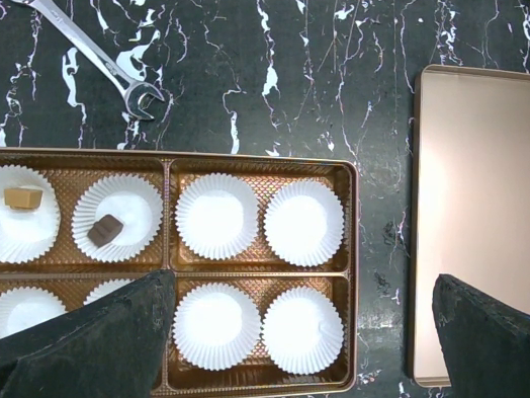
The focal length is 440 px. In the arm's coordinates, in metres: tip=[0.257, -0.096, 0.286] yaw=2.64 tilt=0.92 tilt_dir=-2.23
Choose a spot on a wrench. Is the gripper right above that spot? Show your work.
Wrench: pixel (86, 45)
Where the gripper would land: (251, 257)
Error right in the image ≈ -0.146 m
Error up in the image ≈ 0.189 m
Image right, in the arm's axes = (cos(yaw), sin(yaw)) = (cos(2.64), sin(2.64)) = (-0.877, 0.481)
Image up, in the arm's axes = (-sin(yaw), cos(yaw)) = (-0.481, -0.877)
Move = error right · image right + error up · image up = -0.146 · (-0.877, 0.481) + 0.189 · (-0.481, -0.877) = (0.037, -0.236) m
New position = tip + move = (0.257, -0.096) + (0.037, -0.236) = (0.294, -0.332) m
Distance to move = √(0.037² + (-0.236)²) = 0.239 m
Lined up (within 0.02 m)? 0.239 ≥ 0.02, so no
